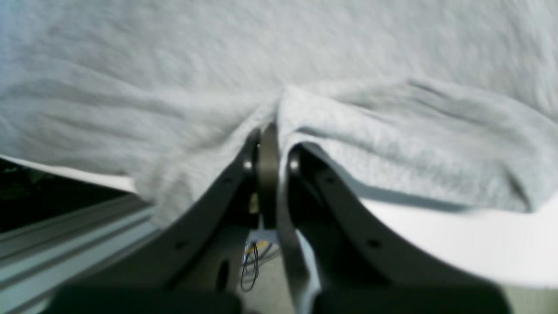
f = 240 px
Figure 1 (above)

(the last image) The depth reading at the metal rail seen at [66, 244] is 10.2 inches.
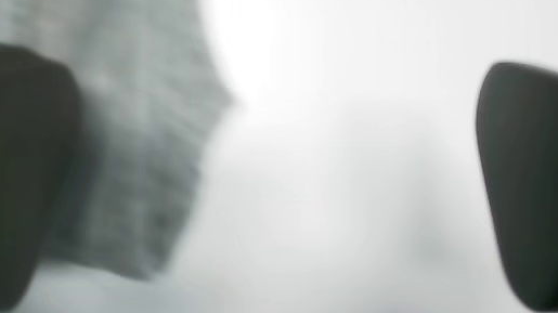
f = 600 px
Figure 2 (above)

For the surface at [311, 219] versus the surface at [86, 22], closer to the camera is the surface at [86, 22].
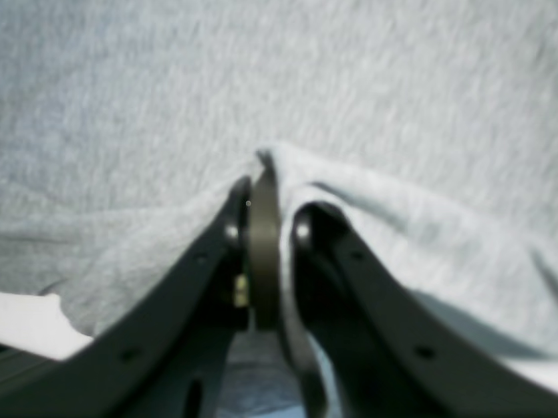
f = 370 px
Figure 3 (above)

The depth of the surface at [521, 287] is 5.6 inches.
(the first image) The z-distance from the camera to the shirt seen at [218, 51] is 6.1 inches.
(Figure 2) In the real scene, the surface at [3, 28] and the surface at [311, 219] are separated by 4.1 inches, point to point.
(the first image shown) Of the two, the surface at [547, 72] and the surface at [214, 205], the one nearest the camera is the surface at [214, 205].
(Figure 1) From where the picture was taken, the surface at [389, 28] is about 5.6 inches away.
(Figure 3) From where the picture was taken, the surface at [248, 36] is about 7.2 inches away.
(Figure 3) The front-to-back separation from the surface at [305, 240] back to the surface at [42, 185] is 3.4 inches.
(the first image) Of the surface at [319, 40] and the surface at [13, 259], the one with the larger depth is the surface at [13, 259].
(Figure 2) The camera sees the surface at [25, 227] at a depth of 3.4 inches.
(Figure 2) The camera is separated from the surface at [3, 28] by 6.1 inches.
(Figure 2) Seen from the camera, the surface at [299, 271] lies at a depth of 7.4 inches.
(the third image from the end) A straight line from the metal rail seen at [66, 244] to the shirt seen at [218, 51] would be 10.9 inches long.
